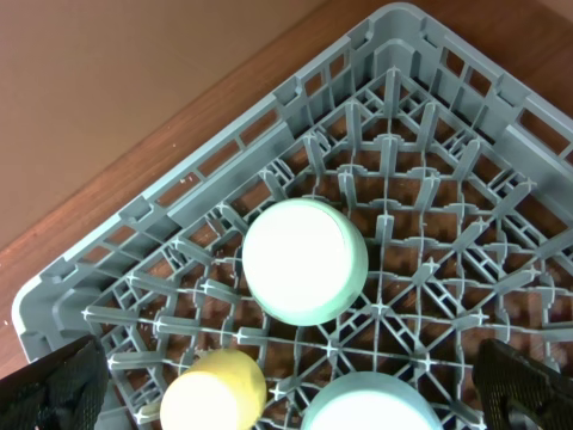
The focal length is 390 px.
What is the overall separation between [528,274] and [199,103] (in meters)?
0.423

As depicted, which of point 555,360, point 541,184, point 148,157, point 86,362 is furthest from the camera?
point 148,157

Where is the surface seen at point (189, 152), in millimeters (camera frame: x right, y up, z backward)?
(-125, 80, -497)

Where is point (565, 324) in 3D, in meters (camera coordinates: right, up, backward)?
(0.235, -0.092, -0.322)

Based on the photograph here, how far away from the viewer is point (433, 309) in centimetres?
37.1

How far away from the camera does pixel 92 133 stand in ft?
1.528

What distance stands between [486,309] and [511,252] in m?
0.061

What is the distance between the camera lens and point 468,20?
0.474 m

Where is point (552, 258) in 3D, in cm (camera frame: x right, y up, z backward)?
(25.5, -4.2, -36.7)

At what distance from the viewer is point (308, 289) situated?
31.8cm

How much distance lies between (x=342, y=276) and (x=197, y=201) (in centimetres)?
18.6

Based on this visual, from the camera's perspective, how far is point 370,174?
1.379 ft

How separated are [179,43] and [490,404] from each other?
18.33 inches

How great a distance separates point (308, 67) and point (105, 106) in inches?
9.57

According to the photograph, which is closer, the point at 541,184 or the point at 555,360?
the point at 555,360

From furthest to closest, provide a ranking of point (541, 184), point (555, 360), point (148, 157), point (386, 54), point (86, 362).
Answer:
point (148, 157) → point (386, 54) → point (541, 184) → point (555, 360) → point (86, 362)

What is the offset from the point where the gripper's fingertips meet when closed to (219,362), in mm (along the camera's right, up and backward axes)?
(-56, -86, -223)

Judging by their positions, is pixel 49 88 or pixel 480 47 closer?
pixel 49 88

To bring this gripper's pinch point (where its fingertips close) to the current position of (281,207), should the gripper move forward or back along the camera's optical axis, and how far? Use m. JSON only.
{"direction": "forward", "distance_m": 0.250}

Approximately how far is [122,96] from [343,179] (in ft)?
0.908

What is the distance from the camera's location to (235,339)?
1.301ft

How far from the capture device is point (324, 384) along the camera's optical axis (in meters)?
0.368

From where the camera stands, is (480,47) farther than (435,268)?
Yes

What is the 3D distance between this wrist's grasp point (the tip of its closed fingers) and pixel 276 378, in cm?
31.2

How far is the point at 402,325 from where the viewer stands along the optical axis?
36.8 centimetres

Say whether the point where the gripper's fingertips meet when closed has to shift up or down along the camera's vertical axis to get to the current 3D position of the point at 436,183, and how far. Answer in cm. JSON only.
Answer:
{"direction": "up", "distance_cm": 6.6}

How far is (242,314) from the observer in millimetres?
407
